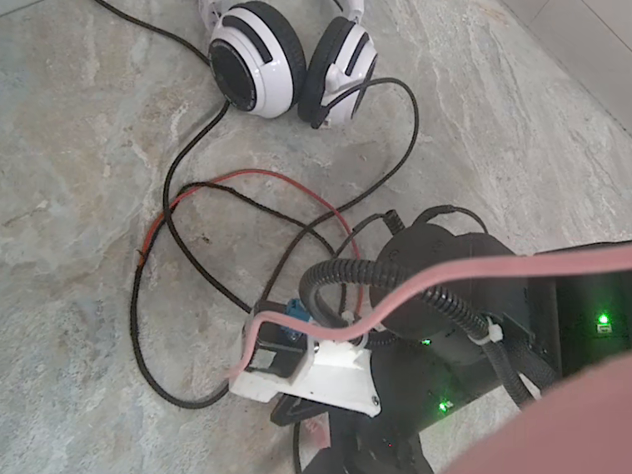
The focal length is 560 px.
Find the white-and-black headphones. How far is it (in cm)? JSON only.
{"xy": [264, 75], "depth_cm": 49.1}
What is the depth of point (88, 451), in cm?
39.5
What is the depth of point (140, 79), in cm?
53.3
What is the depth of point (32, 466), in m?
0.38
